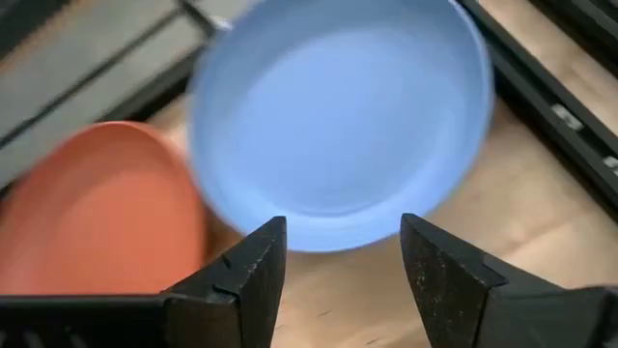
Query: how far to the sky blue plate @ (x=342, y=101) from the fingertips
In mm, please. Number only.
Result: 142
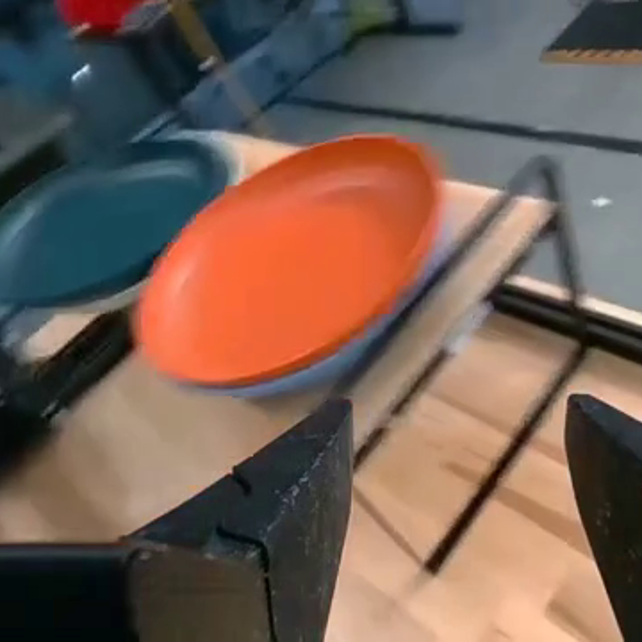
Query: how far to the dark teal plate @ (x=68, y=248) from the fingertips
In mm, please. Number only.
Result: 438
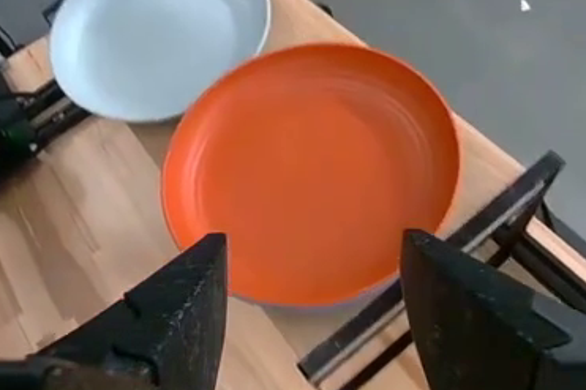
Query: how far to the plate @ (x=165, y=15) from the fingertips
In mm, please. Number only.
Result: 405
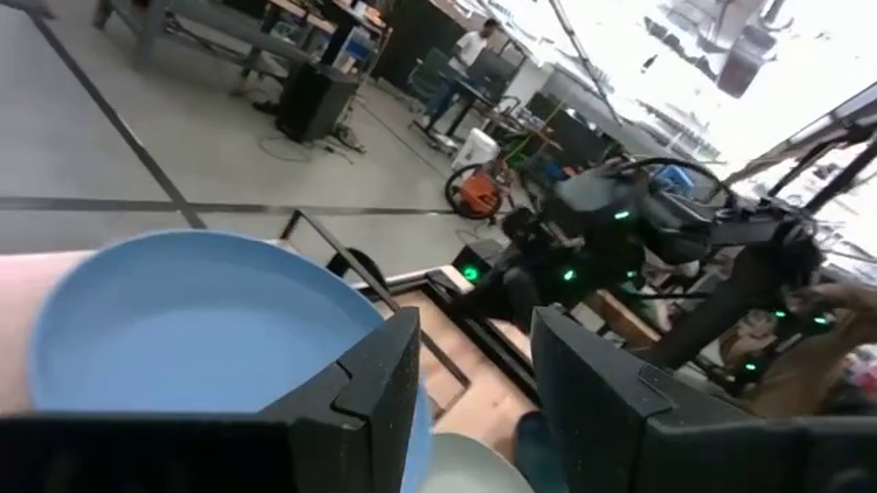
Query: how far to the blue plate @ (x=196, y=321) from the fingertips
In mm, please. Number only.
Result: 191
